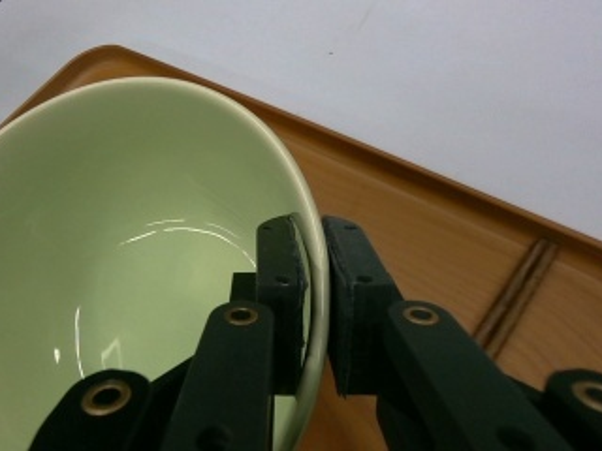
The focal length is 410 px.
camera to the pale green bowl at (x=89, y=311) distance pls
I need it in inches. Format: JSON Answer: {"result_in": 6.6}
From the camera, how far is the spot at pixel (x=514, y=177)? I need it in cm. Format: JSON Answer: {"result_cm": 20.2}
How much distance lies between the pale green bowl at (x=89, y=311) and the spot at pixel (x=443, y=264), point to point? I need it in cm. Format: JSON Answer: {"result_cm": 15.5}
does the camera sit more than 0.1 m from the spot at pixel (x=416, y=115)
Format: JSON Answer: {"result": true}
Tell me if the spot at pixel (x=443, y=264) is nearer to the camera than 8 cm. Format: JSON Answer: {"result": false}
